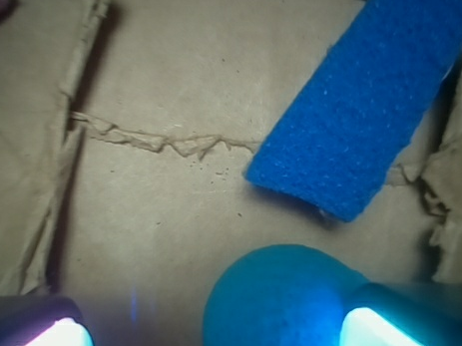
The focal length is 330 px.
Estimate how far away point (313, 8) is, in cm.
9.3
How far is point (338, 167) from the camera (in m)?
0.075
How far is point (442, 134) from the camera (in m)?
0.089
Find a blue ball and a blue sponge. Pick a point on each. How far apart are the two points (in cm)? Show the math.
Blue ball: at (256, 299), depth ~ 7.2 cm
Blue sponge: at (327, 155), depth ~ 7.6 cm
Difference across the image ~ 3.7 cm
Depth difference = 7.6 - 7.2 = 0.4 cm
Total distance = sqrt(difference across the image**2 + depth difference**2) = sqrt(3.7**2 + 0.4**2) = 3.7 cm
